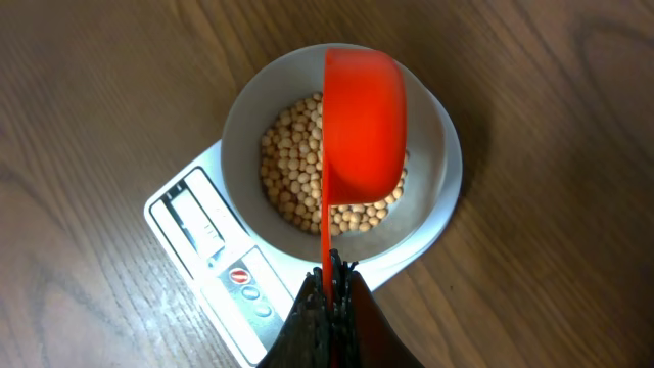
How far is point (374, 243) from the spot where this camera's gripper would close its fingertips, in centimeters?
9.2

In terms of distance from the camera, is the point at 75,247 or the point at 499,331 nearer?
the point at 499,331

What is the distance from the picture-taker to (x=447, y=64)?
0.260m

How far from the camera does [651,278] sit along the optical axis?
0.231m

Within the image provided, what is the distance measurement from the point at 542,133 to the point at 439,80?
0.283ft

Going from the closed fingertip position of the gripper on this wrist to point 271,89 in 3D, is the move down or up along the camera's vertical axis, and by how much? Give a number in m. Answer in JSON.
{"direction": "up", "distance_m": 0.090}

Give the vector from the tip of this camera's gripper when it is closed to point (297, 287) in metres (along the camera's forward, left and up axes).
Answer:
(0.133, 0.018, -0.038)

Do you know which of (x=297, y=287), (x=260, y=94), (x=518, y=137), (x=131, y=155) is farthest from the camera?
(x=131, y=155)

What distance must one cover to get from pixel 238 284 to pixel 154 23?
0.767 feet

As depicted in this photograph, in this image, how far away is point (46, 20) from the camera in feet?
0.969

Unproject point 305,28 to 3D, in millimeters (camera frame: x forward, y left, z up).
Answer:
(274, 16, 128)

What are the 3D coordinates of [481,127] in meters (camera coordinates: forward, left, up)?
(0.253, -0.121, 0.042)

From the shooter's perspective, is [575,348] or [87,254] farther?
[87,254]

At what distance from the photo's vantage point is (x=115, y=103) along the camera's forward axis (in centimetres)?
28.0

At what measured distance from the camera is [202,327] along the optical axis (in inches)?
9.94

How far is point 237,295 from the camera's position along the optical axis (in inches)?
9.27

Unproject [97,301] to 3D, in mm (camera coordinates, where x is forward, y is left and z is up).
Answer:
(262, 180, -95)

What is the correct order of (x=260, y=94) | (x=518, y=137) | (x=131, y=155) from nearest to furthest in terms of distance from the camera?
(x=260, y=94)
(x=518, y=137)
(x=131, y=155)

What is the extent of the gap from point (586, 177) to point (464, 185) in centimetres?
8.8

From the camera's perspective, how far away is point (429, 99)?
6.70 inches

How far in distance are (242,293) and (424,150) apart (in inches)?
6.19

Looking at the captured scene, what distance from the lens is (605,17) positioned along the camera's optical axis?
25.4cm

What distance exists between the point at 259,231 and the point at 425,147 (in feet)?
0.337

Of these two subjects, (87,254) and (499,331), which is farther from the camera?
(87,254)

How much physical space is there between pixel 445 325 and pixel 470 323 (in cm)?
1.8

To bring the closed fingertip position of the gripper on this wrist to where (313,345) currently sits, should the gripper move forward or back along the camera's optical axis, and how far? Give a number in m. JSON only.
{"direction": "back", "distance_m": 0.031}

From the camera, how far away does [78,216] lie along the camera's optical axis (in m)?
0.271
